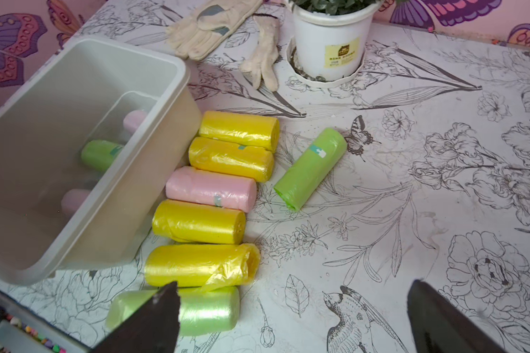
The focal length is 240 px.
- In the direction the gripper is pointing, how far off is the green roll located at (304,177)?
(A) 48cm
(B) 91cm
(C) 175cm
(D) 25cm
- D
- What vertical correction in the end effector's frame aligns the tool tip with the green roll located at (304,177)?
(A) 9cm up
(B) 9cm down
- B
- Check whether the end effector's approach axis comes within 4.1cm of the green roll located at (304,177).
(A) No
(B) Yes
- A
